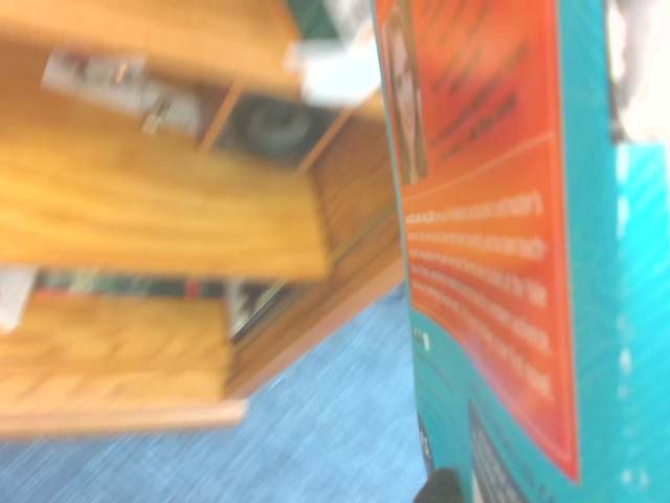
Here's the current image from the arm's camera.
Which of these two is further from the camera: pixel (x=271, y=337), pixel (x=220, y=331)?
[A] pixel (x=220, y=331)
[B] pixel (x=271, y=337)
[A] pixel (x=220, y=331)

what depth is pixel (x=203, y=198) at
[A] 0.210 m
[B] 1.407 m
[C] 0.746 m
[D] 0.396 m
[C] 0.746 m

Give me the range from the camera to pixel (x=37, y=63).
[A] 0.713 m
[B] 1.330 m
[C] 0.205 m
[D] 0.383 m
[A] 0.713 m

